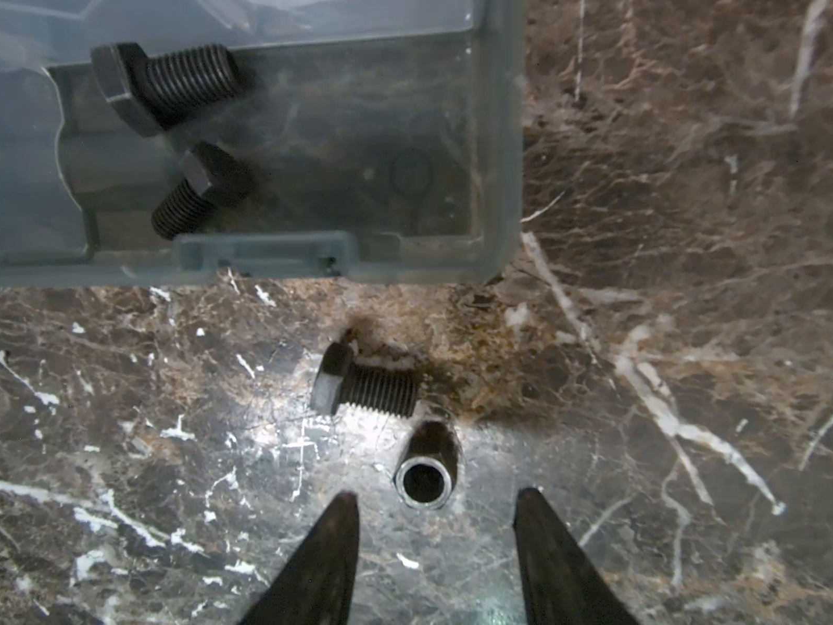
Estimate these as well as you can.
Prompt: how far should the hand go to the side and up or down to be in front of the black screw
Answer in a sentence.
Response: The move is 0.025 m left and 0.013 m up.

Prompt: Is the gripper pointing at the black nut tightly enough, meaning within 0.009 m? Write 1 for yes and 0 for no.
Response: 0

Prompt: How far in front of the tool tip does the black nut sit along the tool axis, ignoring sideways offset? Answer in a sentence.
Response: It's 0.028 m.

